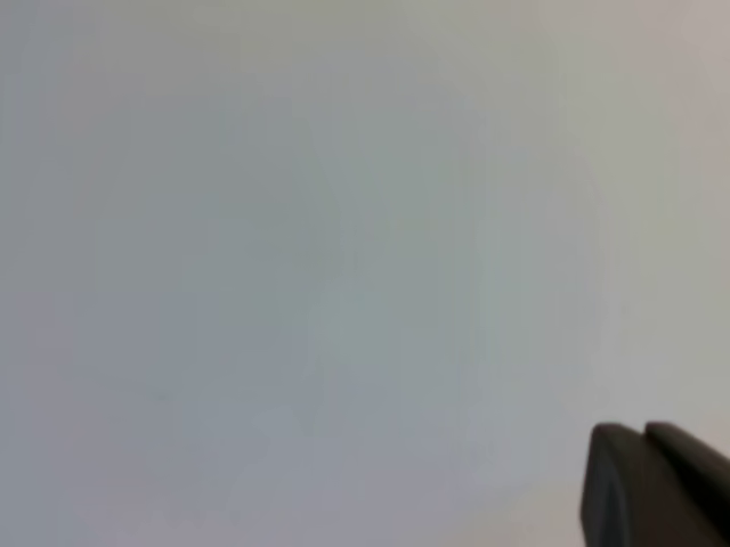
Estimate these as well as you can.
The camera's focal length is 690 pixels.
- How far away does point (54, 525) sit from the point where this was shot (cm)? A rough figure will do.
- About 54 cm.
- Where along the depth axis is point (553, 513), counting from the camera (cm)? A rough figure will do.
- About 59 cm.
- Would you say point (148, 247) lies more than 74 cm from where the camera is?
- No.
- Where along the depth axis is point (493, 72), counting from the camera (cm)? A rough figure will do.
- About 51 cm.
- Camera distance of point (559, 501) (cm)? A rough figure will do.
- About 59 cm.
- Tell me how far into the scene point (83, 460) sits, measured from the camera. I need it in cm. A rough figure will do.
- About 53 cm.
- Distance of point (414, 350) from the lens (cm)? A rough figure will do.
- About 55 cm.
